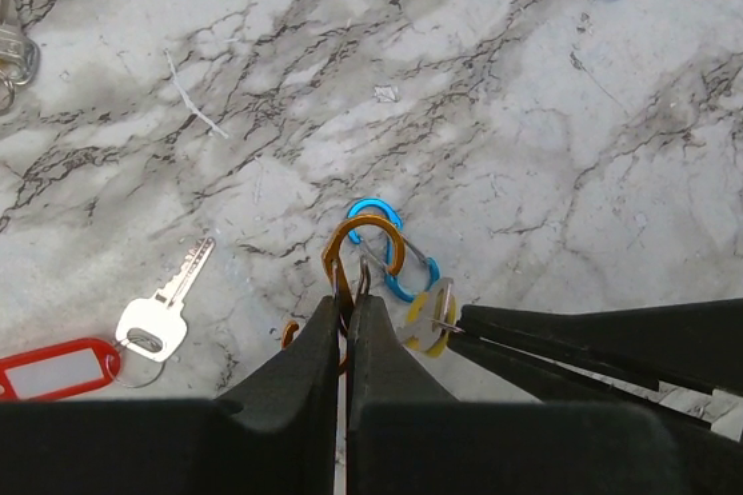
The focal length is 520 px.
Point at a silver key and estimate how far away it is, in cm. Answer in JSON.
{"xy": [152, 328], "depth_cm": 20.6}
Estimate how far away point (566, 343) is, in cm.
12.0
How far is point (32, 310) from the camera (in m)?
0.197
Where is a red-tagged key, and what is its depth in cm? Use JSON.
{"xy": [60, 370], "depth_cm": 19.3}
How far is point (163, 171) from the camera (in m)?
0.211
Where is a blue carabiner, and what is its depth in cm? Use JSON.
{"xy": [392, 283], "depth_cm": 22.5}
